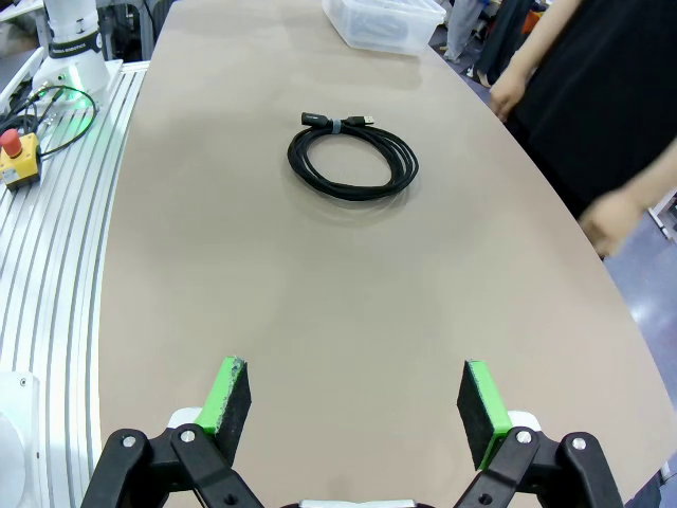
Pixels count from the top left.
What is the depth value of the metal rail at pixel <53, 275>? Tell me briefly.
It's about 44.7cm away.
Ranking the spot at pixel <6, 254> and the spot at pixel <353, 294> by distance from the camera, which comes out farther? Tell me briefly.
The spot at pixel <6, 254> lies farther out.
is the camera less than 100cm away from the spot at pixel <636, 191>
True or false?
true
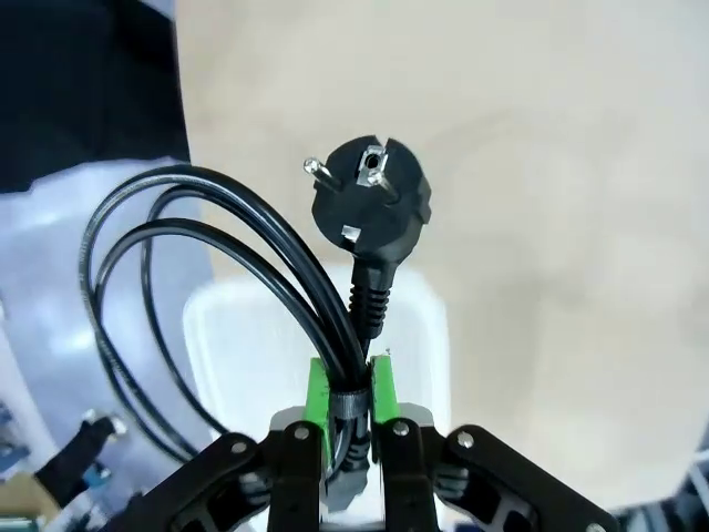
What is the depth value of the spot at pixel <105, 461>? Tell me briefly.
It's about 220.9cm away.
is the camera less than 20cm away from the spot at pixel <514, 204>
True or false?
false
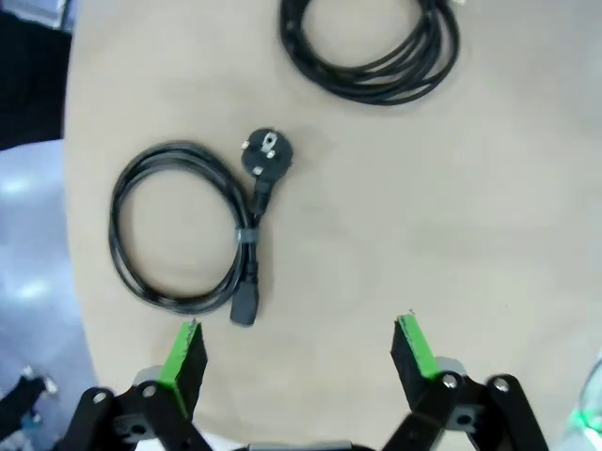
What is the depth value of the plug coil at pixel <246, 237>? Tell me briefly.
It's about 26.5cm away.
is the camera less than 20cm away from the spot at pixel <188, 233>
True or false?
false
